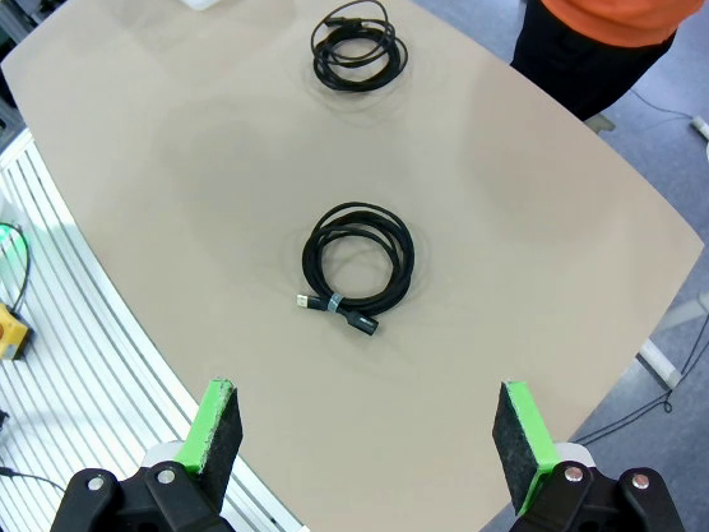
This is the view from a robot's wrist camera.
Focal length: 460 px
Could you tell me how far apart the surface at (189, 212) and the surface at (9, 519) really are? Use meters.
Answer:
Roughly 0.683 meters
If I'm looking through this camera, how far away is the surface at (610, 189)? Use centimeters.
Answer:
Roughly 53.3 centimeters
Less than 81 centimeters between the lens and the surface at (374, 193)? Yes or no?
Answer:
Yes
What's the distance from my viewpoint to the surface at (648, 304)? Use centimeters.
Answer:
Roughly 48.6 centimeters
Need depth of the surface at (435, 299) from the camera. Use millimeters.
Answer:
Roughly 512 millimeters
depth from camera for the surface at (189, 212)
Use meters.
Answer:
Roughly 0.571 meters
